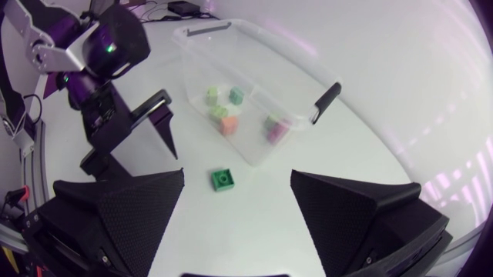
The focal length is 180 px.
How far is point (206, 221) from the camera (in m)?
0.255
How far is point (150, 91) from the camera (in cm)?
40.6
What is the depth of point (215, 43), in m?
0.363
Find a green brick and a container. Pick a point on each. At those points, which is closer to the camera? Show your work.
Green brick: at (223, 181), depth ≈ 28.3 cm
Container: at (252, 65), depth ≈ 39.9 cm
Compare the depths: 28.3 < 39.9
Closer to the camera: green brick
